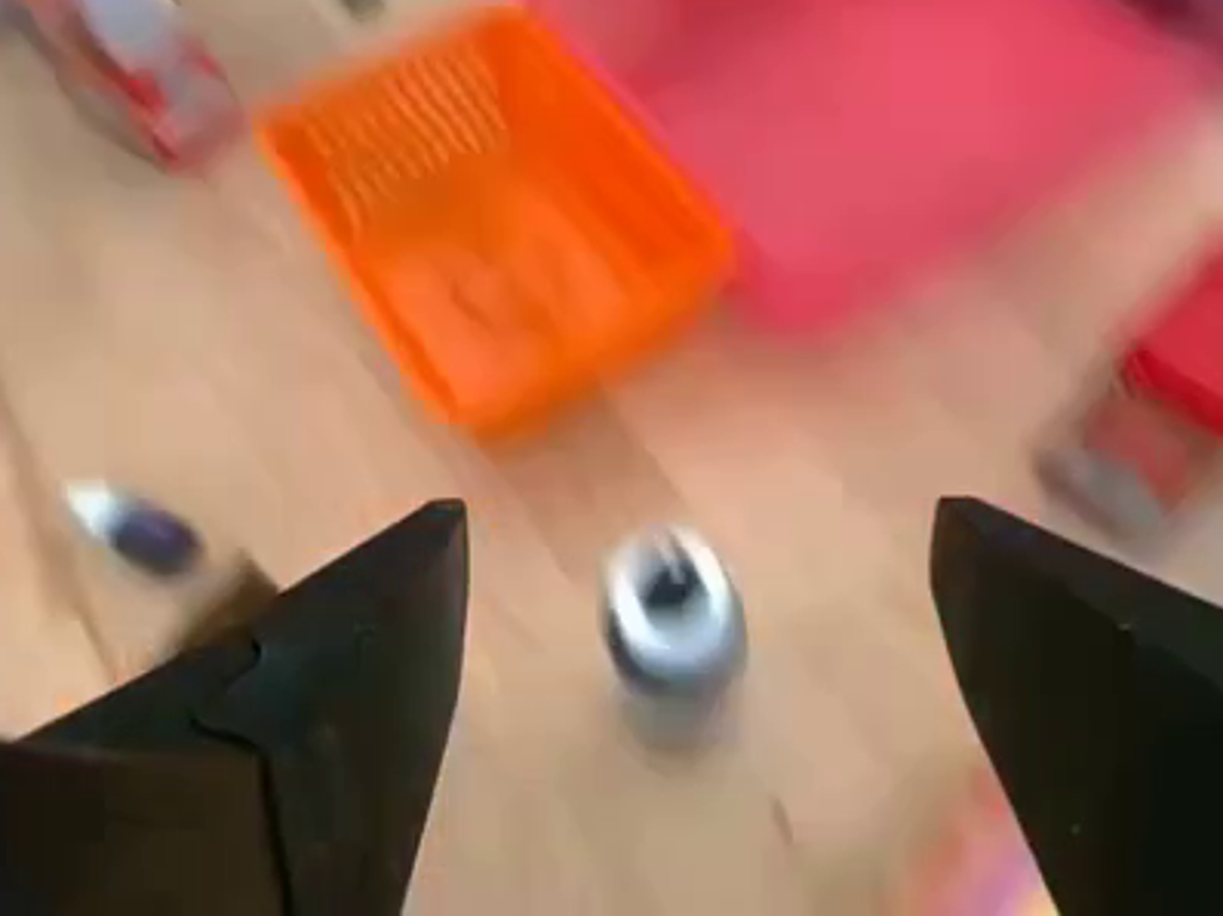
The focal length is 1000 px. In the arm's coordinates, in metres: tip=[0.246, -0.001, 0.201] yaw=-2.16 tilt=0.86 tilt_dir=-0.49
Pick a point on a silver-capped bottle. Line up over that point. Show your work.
Silver-capped bottle: pixel (665, 616)
Spot straight below the gripper: (722, 769)
Gap right in the picture: about -0.011 m
Gap up in the picture: about 0.024 m
Picture right, in the arm's axes = (cos(yaw), sin(yaw)) = (cos(-2.16), sin(-2.16)) = (-0.556, -0.831)
Picture up, in the arm's axes = (-sin(yaw), cos(yaw)) = (0.831, -0.556)
Move = gap right * picture right + gap up * picture up = -0.011 * (-0.556, -0.831) + 0.024 * (0.831, -0.556) = (0.026, -0.004) m
Goal = tip + move = (0.246, -0.001) + (0.026, -0.004) = (0.272, -0.005) m
Distance to move = sqrt(0.026^2 + (-0.004)^2) = 0.026 m
Lined up to begin with (within 0.02 m)? 0.026 >= 0.02, so no
